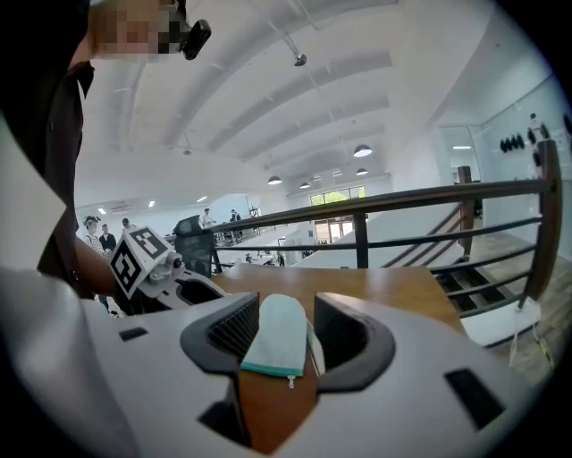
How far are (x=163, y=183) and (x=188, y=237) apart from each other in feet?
12.430

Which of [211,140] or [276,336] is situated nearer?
[276,336]

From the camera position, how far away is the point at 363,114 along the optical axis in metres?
3.021

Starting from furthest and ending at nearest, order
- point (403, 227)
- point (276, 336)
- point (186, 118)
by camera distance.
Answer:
point (186, 118)
point (403, 227)
point (276, 336)

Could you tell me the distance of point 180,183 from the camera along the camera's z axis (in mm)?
3580

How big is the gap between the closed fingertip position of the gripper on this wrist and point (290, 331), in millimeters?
222

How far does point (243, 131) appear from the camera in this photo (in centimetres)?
348.4

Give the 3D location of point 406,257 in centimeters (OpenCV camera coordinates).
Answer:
(178.9, 47.3, 157.7)

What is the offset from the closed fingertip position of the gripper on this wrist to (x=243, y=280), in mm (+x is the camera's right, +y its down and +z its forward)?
(-201, 218, 511)

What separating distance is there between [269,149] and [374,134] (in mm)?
4010

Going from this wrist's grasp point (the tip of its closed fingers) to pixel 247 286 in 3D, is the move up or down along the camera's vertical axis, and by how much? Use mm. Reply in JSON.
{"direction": "down", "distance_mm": 216}

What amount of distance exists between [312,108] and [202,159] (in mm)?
3874

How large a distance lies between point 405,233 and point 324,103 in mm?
3613

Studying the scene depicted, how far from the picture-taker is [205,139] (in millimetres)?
3338

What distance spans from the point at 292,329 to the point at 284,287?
250 mm

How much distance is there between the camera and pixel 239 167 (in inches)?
202.55

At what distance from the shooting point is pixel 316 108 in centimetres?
297.2

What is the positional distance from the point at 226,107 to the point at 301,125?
92.58 inches

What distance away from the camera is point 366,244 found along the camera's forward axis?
0.604 metres

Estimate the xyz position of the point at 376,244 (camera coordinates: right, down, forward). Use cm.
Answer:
(45.1, 9.6, 59.1)

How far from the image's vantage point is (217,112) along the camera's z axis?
2478 mm

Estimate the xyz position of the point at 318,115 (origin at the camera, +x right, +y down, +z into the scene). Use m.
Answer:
(0.977, -3.267, 3.297)

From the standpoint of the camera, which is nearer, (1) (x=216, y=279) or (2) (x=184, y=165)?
(1) (x=216, y=279)

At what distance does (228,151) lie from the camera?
4.384 m

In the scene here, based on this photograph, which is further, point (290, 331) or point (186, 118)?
point (186, 118)

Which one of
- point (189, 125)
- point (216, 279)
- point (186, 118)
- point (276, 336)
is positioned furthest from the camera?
point (189, 125)

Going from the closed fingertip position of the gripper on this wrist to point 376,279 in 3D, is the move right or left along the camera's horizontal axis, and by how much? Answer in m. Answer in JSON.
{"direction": "right", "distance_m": 0.328}
